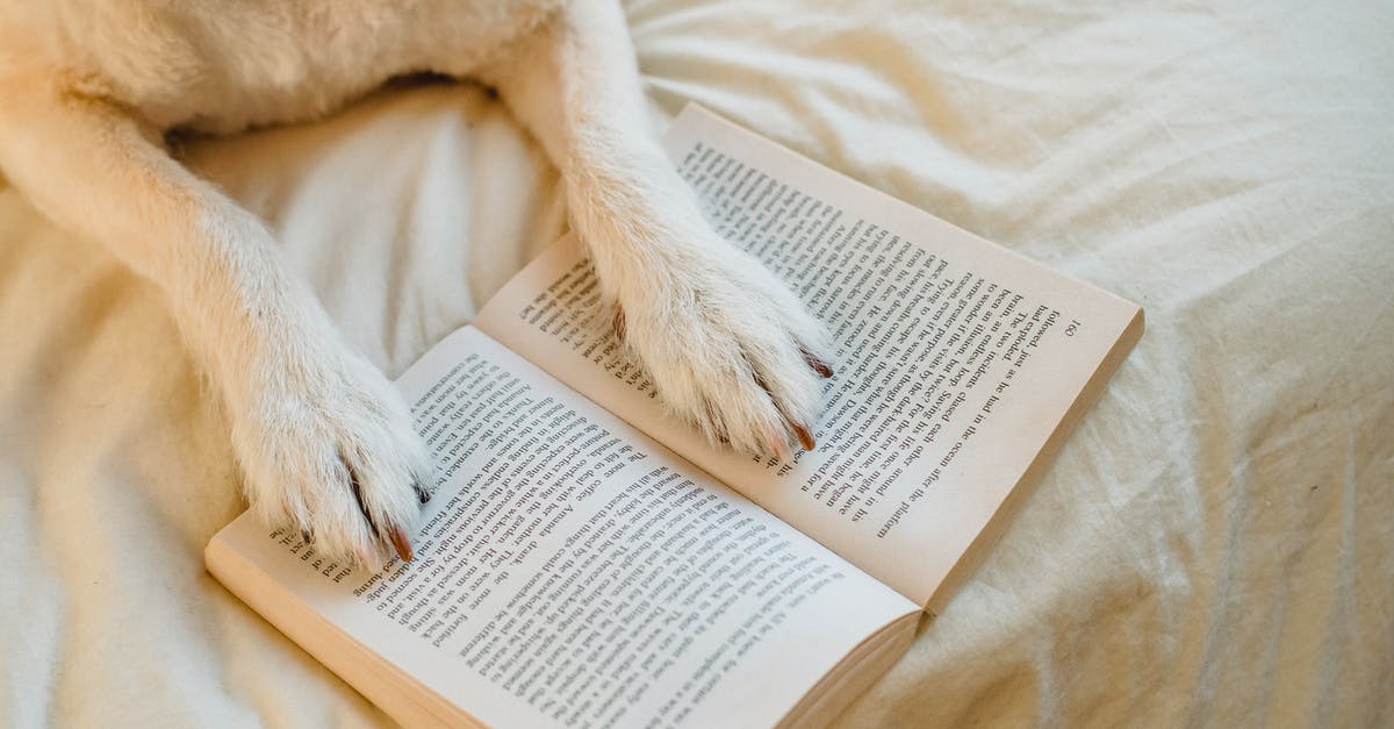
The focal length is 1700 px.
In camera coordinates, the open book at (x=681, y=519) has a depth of 49.9 centimetres.
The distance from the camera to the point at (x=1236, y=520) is 50.7 centimetres.
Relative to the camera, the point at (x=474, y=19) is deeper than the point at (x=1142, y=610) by 9.6 centimetres.
